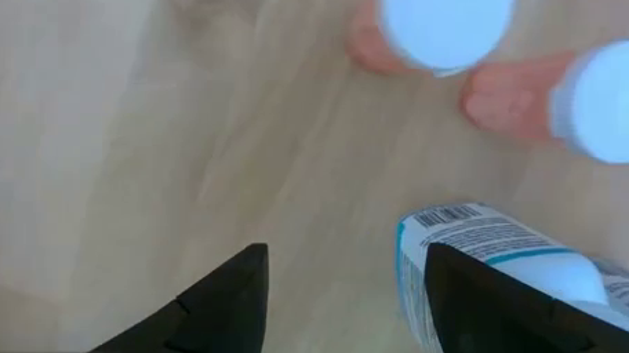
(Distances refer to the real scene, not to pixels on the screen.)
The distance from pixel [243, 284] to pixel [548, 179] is 0.136 m.
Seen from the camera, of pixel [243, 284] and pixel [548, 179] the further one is pixel [548, 179].
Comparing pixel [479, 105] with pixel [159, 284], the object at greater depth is pixel [159, 284].
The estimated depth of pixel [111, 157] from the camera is 0.195 m.
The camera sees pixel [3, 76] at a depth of 0.183 m.
